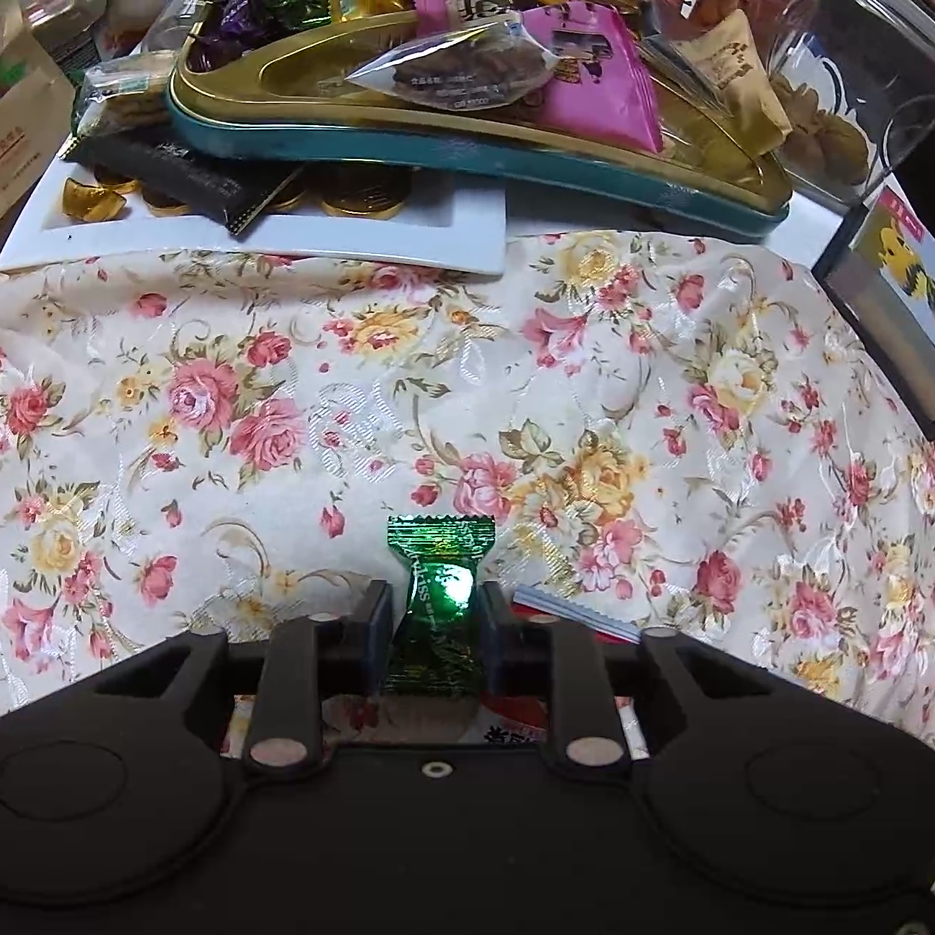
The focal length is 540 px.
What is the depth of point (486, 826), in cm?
4.9
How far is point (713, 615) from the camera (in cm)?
17.2
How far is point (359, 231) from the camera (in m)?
0.183
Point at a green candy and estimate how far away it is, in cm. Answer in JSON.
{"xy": [435, 641], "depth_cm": 14.2}
